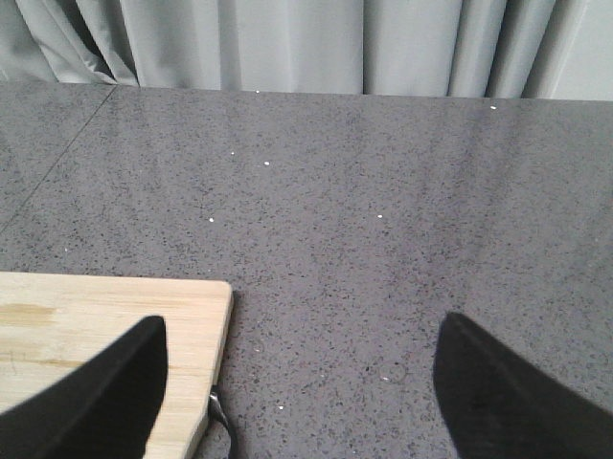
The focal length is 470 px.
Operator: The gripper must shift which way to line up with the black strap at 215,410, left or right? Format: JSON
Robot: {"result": "left"}
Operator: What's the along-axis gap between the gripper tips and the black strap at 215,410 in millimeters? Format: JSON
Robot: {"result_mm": 125}
